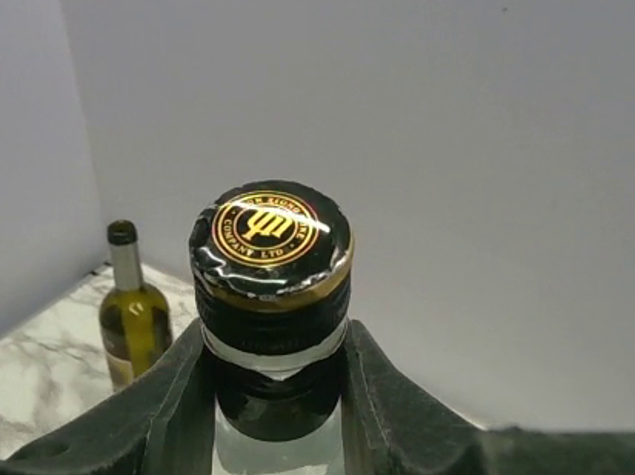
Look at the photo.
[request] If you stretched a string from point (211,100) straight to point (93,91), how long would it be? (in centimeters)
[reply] 22.0cm
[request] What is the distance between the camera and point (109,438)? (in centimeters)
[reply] 7.7cm
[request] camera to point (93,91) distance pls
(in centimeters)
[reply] 86.1cm
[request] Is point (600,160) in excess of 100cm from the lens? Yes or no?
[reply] No
